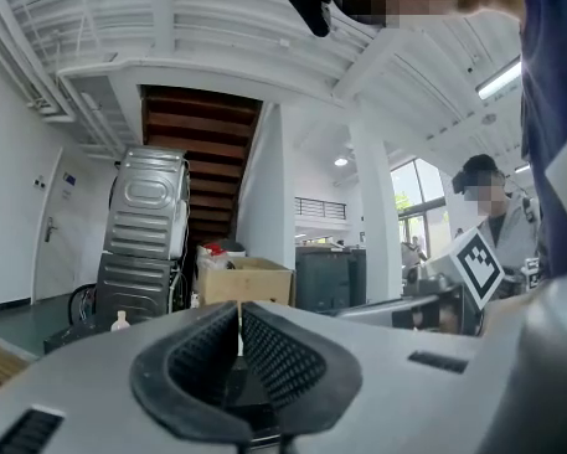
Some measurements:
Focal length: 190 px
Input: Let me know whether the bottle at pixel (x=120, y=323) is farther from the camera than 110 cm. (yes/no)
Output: no
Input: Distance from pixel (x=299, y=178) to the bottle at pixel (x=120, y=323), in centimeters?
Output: Estimated: 362.0 cm.
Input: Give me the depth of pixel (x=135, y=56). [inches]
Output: Roughly 32.7 in.
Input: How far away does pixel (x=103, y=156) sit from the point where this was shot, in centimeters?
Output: Approximately 196.2 cm.
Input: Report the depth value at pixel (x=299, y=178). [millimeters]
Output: Estimated at 3719 mm.
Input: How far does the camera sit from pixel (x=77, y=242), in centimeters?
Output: That's 182.8 cm.
